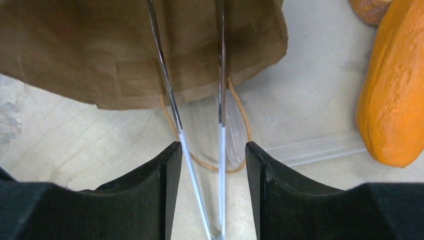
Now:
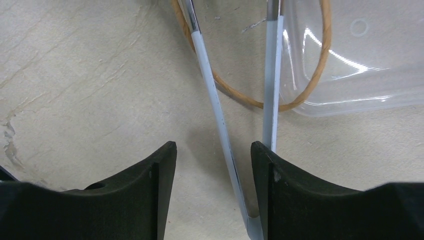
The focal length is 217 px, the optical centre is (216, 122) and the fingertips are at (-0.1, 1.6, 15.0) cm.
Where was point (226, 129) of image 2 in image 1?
[196, 183]
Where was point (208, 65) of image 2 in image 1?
[186, 148]
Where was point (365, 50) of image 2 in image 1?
[278, 132]
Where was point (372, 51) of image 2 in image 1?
[282, 133]
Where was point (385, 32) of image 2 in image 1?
[287, 122]
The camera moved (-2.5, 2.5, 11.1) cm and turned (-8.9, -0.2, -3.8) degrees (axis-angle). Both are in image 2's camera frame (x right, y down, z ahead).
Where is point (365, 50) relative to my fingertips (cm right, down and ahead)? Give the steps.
Match in image 1: (278, 132)
Lens distortion: small
Without the rotation = (278, 132) rotated by (8.9, 0.2, 3.8) degrees = (279, 102)
Parallax in x = 279 − 365 = -86 px
Pixels from centre = 279 − 216 = 63 px
Depth = (focal length × move right − pixels from centre × move ahead) ÷ parallax = (217 × (-2.5) − 63 × 11.1) ÷ (-86) = (-542.5 − 699.3) ÷ (-86) = -1241.8 ÷ (-86) = 14.4 cm
Right of the camera ≈ 10.1 cm
Down from the camera ≈ -4.9 cm
From the fingertips = (right, down, depth) − fingertips = (10.1, -4.9, 14.4) − (-0.1, 1.6, 15.0) = (10.2, -6.5, -0.6) cm
Between the fingers? no
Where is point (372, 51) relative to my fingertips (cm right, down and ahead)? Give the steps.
Match in image 1: (282, 133)
Lens distortion: small
Without the rotation = (282, 133) rotated by (8.9, 0.2, 3.8) degrees = (283, 104)
Parallax in x = 283 − 372 = -89 px
Pixels from centre = 283 − 216 = 67 px
Depth = (focal length × move right − pixels from centre × move ahead) ÷ parallax = (217 × (-2.5) − 67 × 11.1) ÷ (-89) = (-542.5 − 743.7) ÷ (-89) = -1286.2 ÷ (-89) = 14.5 cm
Right of the camera ≈ 10.7 cm
Down from the camera ≈ -4.8 cm
From the fingertips = (right, down, depth) − fingertips = (10.7, -4.8, 14.5) − (-0.1, 1.6, 15.0) = (10.8, -6.4, -0.5) cm
Between the fingers? no
